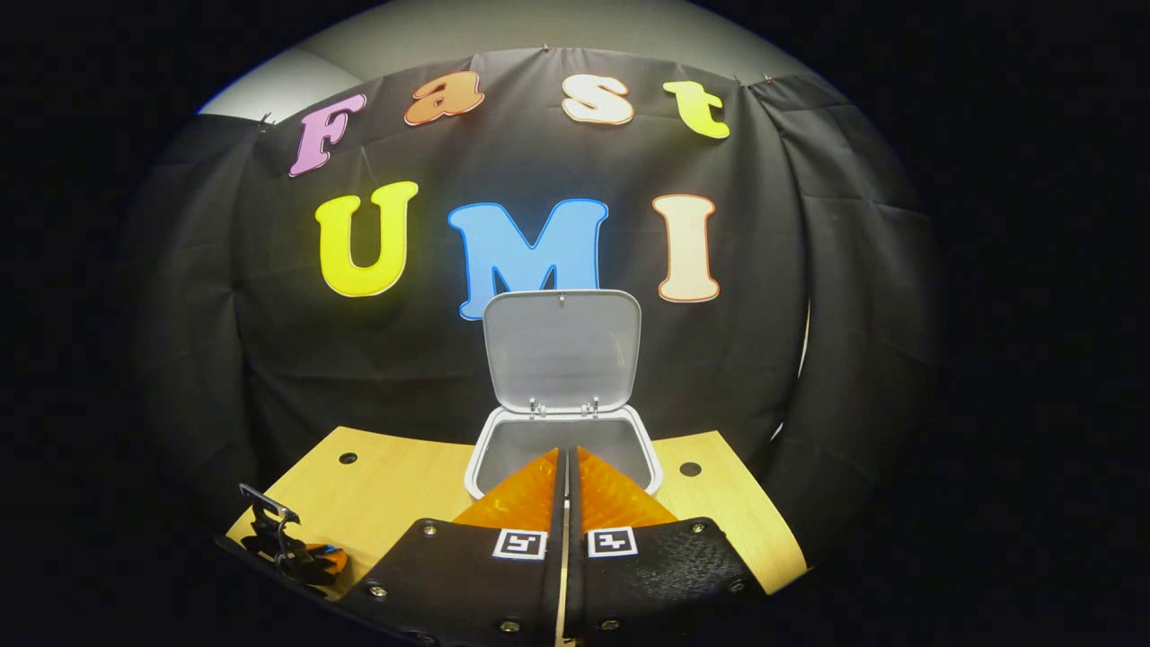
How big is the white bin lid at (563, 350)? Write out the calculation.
Real span ≈ 19.6 cm
Edge pixels: (487, 352), (638, 349)
Apparent span = √((638 − 487)² + (352 − 349)²) = 151 px
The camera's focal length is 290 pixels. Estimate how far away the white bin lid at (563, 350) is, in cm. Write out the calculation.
Distance from the camera = focal length × real span ÷ apparent span = 290 × 19.6 ÷ 151 = 37.6 cm
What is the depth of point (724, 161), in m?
0.56
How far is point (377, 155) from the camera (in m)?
0.46
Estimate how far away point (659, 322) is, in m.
0.66
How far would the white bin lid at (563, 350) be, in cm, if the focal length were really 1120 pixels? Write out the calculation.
Distance from the camera = focal length × real span ÷ apparent span = 1120 × 19.6 ÷ 151 = 145.4 cm
